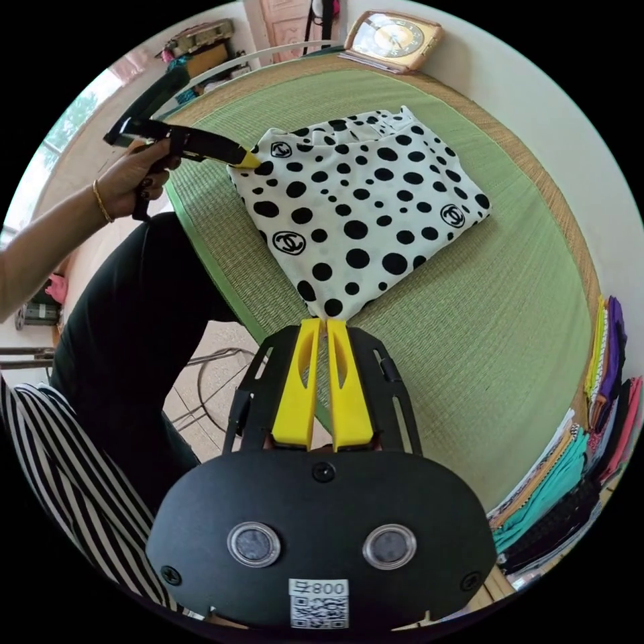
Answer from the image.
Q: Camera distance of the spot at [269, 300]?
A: 21.7 cm
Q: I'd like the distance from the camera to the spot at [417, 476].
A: 4.1 cm
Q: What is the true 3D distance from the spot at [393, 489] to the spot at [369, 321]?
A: 18.5 cm
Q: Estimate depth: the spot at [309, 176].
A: 21.6 cm
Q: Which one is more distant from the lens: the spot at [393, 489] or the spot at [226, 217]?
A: the spot at [226, 217]
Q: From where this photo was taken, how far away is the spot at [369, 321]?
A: 21.3 cm
